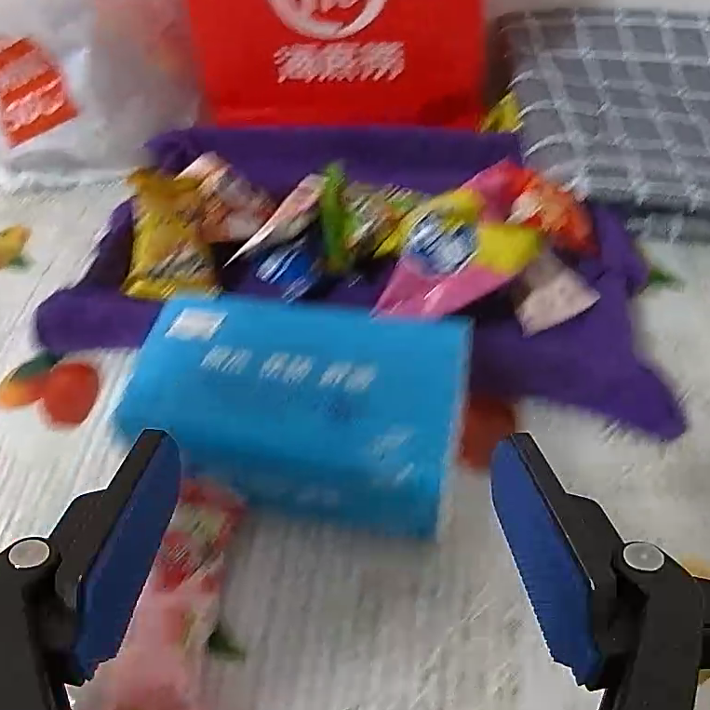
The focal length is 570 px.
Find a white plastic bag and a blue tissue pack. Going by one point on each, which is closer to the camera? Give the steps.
White plastic bag: pixel (53, 44), depth ≈ 38.1 cm
Blue tissue pack: pixel (327, 413), depth ≈ 23.5 cm
Comparison: 23.5 < 38.1
Closer: blue tissue pack
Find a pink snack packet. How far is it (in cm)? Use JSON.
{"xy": [146, 690], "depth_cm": 18.6}
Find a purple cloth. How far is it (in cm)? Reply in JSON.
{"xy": [585, 363], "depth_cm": 26.8}
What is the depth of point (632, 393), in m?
0.264
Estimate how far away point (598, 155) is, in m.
0.355
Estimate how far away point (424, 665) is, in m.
0.204
